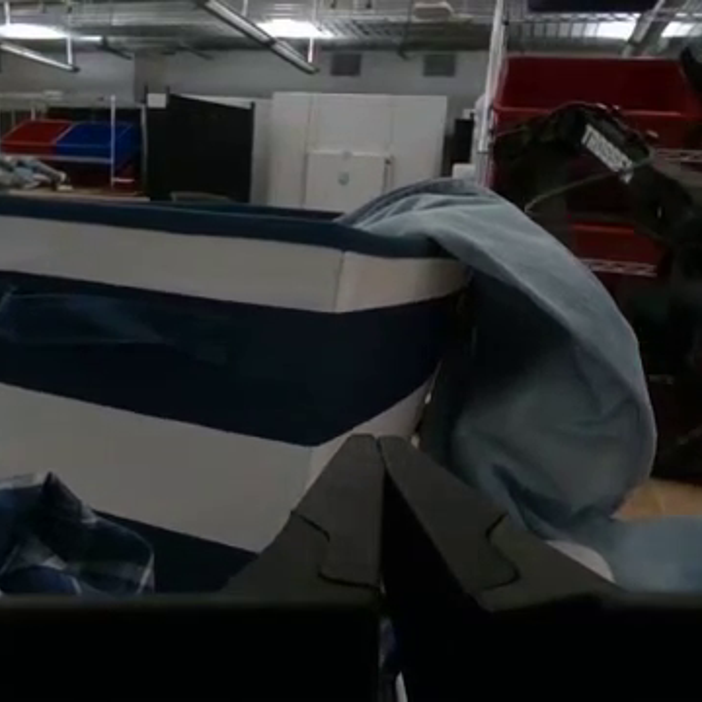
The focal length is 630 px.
Q1. Straight-line distance, gripper fingertips to the plaid shirt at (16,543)?
A1. Around 13.7 cm

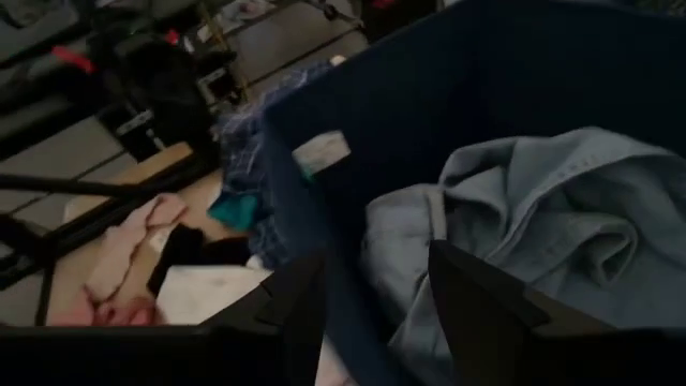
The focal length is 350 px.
Q2. Straight-line distance, gripper fingertips to the grey garment at (565,208)?
A2. Around 25.7 cm

